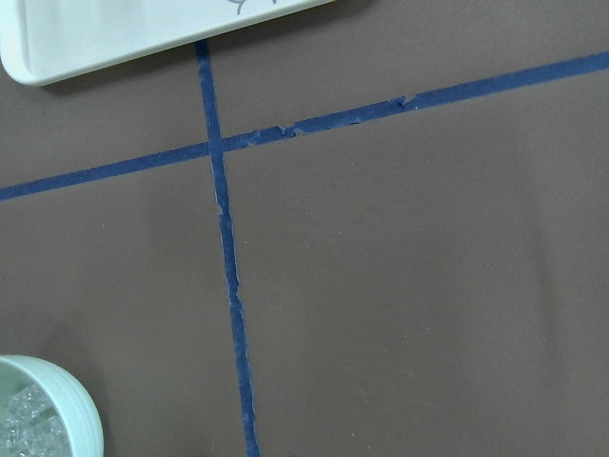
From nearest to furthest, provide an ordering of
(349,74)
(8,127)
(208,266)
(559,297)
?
(559,297) < (349,74) < (208,266) < (8,127)

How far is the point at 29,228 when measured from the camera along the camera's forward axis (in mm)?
352

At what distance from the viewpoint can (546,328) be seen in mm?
254

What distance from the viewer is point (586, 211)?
251 mm

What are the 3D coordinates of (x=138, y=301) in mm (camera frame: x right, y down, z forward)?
(-123, 55, 324)

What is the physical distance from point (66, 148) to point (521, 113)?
328 millimetres

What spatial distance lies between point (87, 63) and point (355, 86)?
208 millimetres

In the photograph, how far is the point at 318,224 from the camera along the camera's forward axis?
0.29 meters

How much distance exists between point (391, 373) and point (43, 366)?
0.767ft

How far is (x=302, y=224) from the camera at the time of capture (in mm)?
294

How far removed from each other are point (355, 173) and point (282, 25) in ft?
0.38

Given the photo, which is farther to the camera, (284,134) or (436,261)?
(284,134)

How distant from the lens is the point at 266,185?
30.1 centimetres

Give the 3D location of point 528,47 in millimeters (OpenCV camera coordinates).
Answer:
(133, -107, 262)

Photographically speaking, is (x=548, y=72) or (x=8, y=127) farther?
(x=8, y=127)

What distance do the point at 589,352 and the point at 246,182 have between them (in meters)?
0.23

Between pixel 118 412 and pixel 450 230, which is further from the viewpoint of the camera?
pixel 118 412

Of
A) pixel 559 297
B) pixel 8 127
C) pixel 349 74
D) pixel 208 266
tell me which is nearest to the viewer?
pixel 559 297

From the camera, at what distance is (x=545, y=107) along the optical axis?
0.848ft

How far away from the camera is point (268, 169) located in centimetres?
30.1

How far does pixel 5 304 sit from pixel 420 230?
13.02 inches

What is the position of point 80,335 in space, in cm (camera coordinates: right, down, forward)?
(-17.2, 8.3, 33.6)

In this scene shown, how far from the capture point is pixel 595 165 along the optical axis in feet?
0.82
